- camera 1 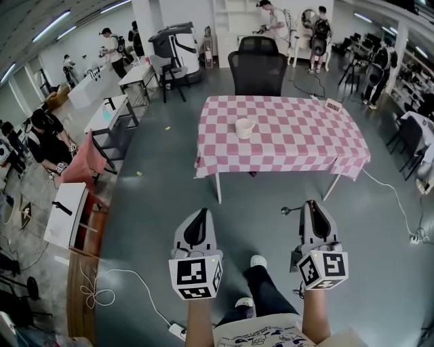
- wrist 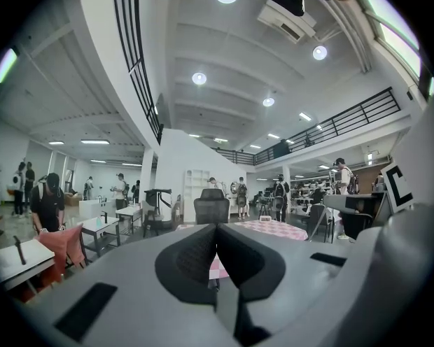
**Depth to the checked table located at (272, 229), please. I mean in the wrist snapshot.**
0.96 m

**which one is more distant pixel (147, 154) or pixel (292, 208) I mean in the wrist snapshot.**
pixel (292, 208)

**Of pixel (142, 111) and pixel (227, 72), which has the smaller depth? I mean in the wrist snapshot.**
pixel (142, 111)

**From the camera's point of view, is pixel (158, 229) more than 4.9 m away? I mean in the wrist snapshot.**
nope

